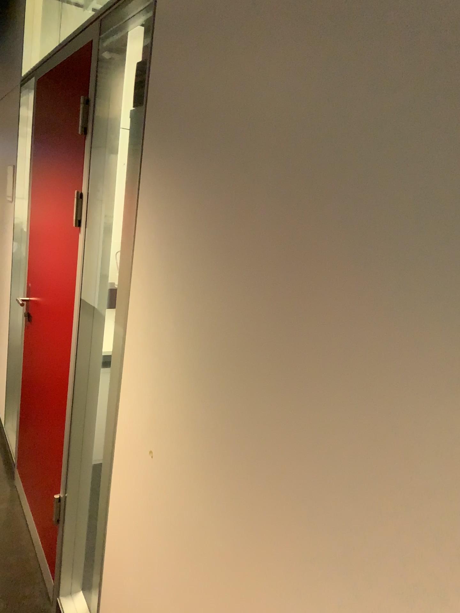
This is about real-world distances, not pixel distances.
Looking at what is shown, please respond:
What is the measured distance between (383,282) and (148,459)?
0.81m

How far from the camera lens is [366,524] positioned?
61 centimetres

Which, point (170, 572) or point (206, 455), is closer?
point (206, 455)

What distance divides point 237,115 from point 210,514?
2.35ft

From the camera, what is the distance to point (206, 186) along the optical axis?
97cm

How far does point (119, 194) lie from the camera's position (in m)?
1.67

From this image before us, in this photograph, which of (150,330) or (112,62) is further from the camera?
(112,62)

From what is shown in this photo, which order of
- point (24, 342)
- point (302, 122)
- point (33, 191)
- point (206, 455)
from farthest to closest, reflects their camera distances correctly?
point (24, 342) → point (33, 191) → point (206, 455) → point (302, 122)

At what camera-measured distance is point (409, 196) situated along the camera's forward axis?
0.56 meters

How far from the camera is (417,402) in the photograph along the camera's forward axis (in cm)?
55

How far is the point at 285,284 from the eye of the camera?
0.76 metres

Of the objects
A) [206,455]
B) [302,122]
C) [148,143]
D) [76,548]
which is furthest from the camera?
[76,548]

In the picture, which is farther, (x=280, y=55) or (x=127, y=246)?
(x=127, y=246)

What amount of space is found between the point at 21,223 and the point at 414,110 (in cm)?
294

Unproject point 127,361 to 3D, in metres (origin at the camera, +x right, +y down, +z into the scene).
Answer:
(-0.27, 0.16, 1.34)

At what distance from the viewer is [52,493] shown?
2.14 meters

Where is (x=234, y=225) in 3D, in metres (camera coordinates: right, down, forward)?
(0.01, -0.13, 0.88)

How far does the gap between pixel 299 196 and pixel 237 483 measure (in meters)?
0.48

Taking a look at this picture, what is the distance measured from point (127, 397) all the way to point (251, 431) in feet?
1.97

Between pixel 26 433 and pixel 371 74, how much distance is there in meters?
2.26

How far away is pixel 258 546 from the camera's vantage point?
80 centimetres

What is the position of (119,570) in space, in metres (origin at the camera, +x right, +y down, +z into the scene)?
(-0.29, 0.72, 1.36)

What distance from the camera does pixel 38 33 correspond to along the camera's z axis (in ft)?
9.19
